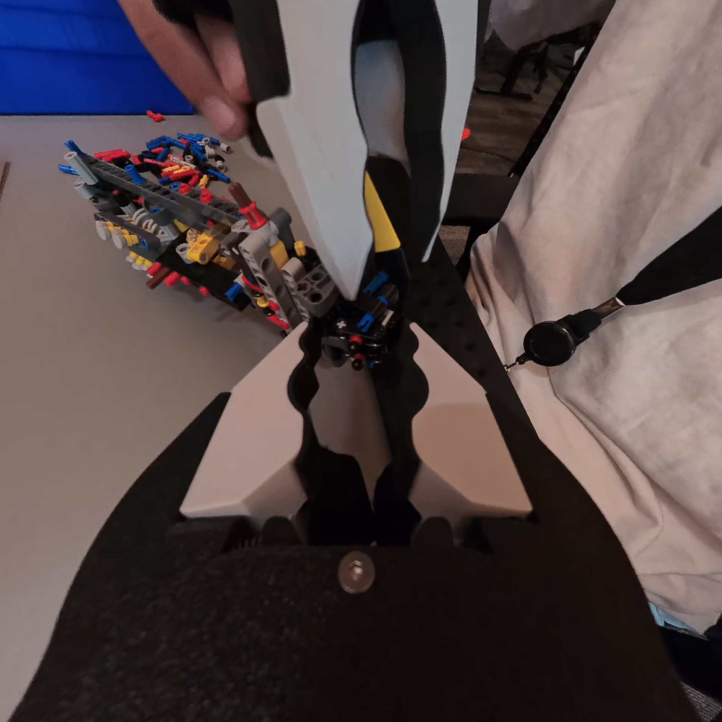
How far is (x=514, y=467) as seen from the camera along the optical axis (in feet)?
0.23

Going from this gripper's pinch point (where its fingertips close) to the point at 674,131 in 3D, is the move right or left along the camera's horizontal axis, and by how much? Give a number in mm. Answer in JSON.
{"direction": "right", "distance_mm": 173}

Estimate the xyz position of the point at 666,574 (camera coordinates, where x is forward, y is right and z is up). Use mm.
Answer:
(204, 206, -144)

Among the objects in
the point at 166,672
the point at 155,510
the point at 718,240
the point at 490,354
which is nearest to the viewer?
the point at 166,672

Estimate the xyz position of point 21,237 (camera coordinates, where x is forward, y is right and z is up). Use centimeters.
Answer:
(22.8, -25.5, 9.3)

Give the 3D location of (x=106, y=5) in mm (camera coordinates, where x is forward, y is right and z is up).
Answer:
(262, -220, 308)

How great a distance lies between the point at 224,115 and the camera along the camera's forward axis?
3.84 inches

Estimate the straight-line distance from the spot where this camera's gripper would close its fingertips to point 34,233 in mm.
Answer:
274

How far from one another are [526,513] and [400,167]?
37.5 centimetres

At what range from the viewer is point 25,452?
0.16 meters

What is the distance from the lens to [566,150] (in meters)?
0.21

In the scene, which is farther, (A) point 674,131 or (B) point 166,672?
(A) point 674,131

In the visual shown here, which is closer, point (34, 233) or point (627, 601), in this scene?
point (627, 601)

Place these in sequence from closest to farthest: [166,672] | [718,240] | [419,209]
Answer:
[166,672]
[419,209]
[718,240]

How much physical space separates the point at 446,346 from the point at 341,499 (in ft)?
0.41

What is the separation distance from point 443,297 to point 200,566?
231 millimetres

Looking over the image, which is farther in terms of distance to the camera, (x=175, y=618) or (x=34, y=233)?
(x=34, y=233)

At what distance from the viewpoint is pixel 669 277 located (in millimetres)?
166

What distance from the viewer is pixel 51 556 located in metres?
0.14

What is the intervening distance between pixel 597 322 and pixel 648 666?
7.84 inches

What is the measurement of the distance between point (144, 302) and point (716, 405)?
1.176 feet

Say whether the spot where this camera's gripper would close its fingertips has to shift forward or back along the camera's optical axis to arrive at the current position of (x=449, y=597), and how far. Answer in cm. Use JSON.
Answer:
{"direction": "back", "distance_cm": 10.6}

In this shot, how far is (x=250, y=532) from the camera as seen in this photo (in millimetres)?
64

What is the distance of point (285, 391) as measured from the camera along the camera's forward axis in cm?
9.4

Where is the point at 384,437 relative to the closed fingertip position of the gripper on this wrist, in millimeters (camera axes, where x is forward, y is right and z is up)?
(46, 15, -64)

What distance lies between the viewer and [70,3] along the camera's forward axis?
254mm

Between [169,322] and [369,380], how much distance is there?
0.15 metres
